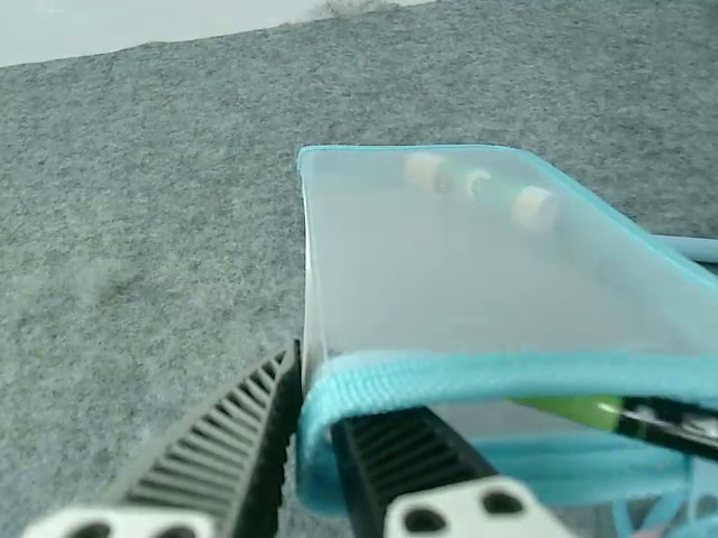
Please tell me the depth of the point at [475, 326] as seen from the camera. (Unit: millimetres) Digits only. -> 196
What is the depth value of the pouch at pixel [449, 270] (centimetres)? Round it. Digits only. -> 22
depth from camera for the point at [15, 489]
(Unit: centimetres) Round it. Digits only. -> 20
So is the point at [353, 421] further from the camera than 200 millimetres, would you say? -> no
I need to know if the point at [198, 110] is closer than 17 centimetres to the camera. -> no
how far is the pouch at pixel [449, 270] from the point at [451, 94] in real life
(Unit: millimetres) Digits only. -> 163
